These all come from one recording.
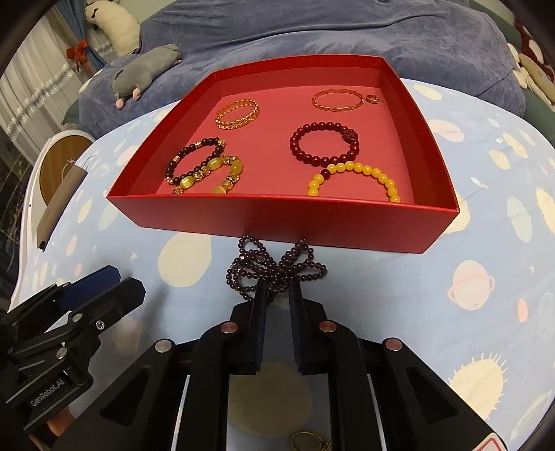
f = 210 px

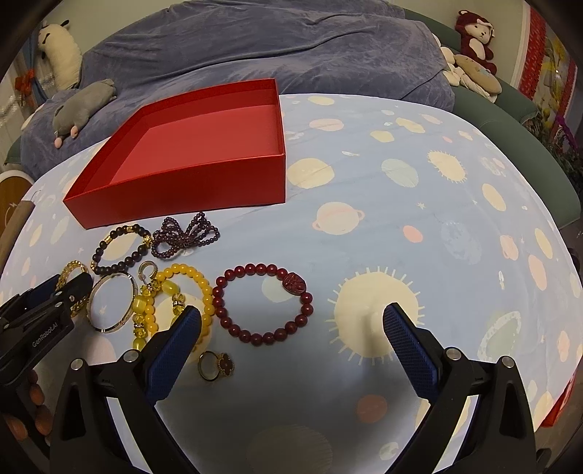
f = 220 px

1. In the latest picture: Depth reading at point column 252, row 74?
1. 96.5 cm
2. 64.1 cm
2
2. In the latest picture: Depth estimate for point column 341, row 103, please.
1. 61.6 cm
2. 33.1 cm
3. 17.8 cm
2
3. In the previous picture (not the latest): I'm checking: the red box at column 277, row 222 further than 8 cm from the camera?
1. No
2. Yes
2
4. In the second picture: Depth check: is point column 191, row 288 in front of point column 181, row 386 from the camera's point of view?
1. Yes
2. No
2
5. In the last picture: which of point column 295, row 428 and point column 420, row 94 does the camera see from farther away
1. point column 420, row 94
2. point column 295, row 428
1
